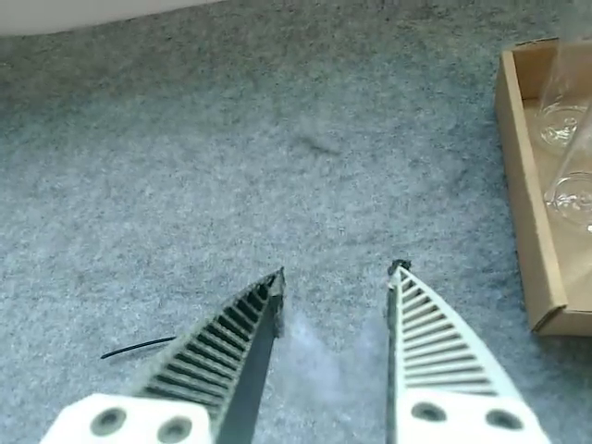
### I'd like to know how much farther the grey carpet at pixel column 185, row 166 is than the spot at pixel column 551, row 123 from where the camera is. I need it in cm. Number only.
6

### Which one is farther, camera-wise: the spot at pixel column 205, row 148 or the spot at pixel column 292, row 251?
spot at pixel column 205, row 148

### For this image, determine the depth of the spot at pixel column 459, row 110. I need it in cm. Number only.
27

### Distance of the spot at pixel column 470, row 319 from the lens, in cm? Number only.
21

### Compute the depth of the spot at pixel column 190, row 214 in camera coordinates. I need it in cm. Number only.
29

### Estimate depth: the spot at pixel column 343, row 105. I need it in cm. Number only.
30

